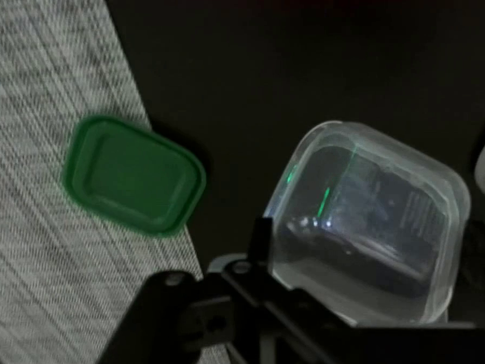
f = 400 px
Looking at the picture, what's the actual width of the green lid?
92 millimetres

Estimate depth: the green lid.
283 millimetres

